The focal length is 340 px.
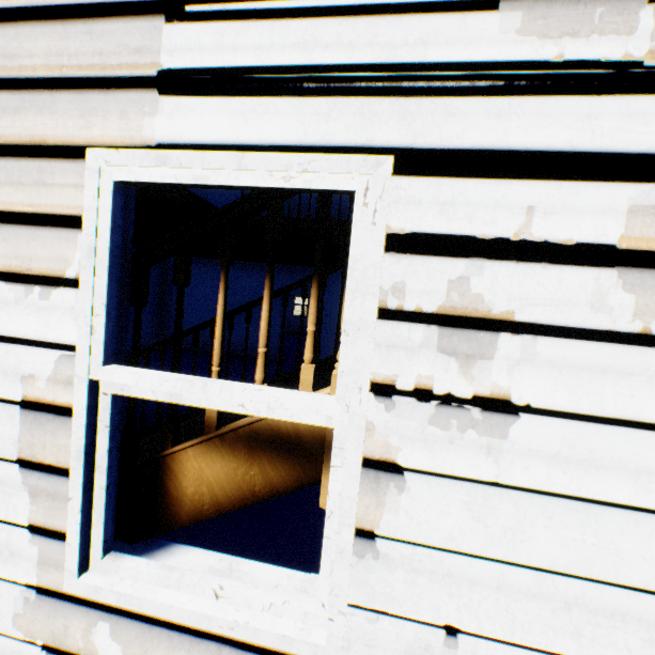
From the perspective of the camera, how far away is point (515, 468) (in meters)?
0.99

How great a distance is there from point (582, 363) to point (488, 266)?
372 millimetres

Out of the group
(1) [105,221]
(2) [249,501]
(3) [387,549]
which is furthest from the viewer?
(2) [249,501]

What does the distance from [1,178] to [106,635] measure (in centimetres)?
172

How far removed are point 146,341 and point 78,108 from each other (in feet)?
38.7

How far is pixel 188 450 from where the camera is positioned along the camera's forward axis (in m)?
1.42

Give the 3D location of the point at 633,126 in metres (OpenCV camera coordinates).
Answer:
(0.81, -0.53, 0.89)

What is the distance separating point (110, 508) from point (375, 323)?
1.24 m

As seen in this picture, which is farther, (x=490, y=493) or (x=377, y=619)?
(x=377, y=619)

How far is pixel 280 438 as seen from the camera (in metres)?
1.35

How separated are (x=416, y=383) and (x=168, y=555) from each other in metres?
1.29

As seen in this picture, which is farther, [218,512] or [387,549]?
[218,512]

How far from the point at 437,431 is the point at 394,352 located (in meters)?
0.27

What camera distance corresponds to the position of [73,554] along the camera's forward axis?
127cm

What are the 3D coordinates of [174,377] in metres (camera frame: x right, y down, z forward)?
(-0.52, 0.17, 1.17)

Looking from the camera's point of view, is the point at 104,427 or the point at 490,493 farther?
the point at 104,427

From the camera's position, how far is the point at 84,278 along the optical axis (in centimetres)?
120

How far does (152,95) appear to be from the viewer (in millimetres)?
1132

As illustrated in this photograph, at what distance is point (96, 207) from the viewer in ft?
3.86

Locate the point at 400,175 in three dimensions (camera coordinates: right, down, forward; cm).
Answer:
(22, -45, 100)

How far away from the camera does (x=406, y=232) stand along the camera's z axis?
1.01 meters

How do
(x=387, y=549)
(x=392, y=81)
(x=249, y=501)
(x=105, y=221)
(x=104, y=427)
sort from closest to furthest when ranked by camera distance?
(x=392, y=81) → (x=387, y=549) → (x=105, y=221) → (x=104, y=427) → (x=249, y=501)

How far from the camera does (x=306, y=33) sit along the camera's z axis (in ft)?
3.38
